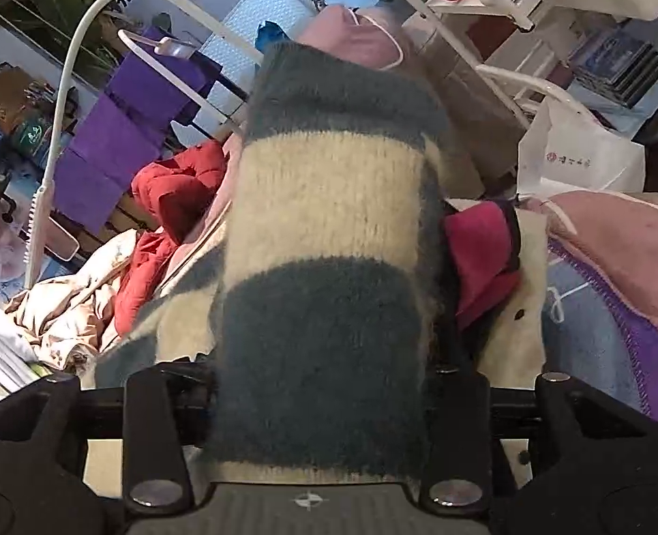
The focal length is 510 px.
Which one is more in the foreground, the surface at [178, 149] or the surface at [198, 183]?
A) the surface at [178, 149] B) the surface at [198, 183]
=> B) the surface at [198, 183]
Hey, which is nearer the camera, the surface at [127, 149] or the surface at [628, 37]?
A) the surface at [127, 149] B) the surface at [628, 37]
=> B) the surface at [628, 37]
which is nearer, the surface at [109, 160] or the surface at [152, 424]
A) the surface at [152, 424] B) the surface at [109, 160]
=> A) the surface at [152, 424]
